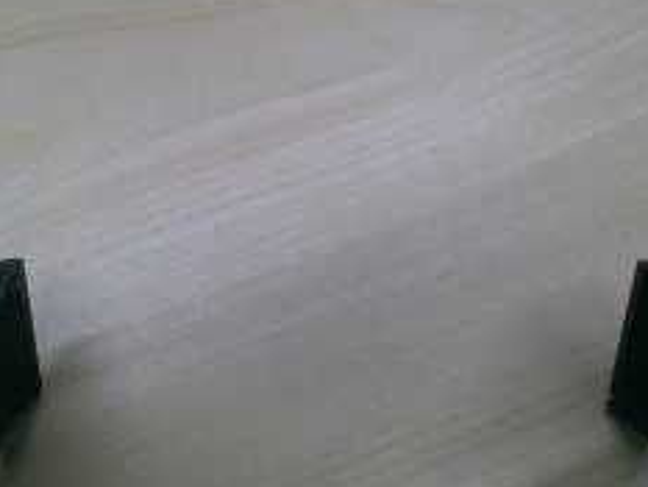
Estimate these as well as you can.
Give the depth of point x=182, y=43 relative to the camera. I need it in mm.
129
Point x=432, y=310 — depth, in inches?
4.1
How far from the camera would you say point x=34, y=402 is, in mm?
92
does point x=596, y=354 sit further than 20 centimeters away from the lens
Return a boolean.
false
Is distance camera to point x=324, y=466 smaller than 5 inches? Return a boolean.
true
